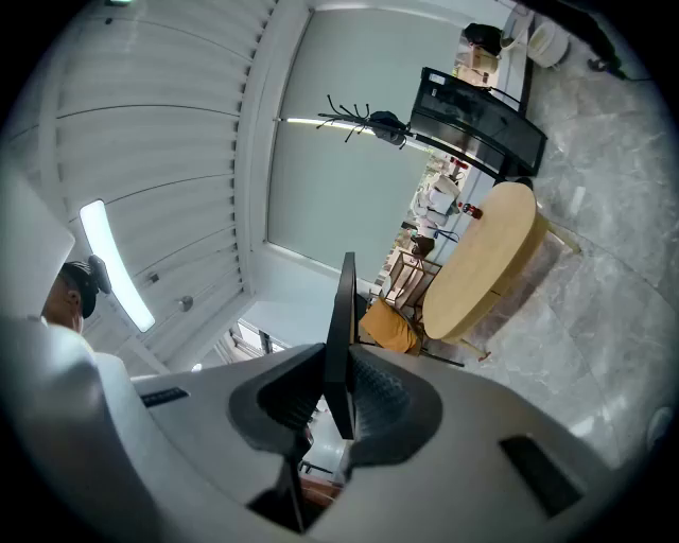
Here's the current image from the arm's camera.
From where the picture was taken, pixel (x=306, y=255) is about 234.3 cm away.
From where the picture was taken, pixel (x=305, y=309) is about 264.5 cm away.
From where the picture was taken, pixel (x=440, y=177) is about 122.3 cm away.
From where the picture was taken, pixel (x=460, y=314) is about 69.1 cm away.
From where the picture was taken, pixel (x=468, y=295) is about 68.8 cm away.
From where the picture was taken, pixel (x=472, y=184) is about 112.6 cm away.
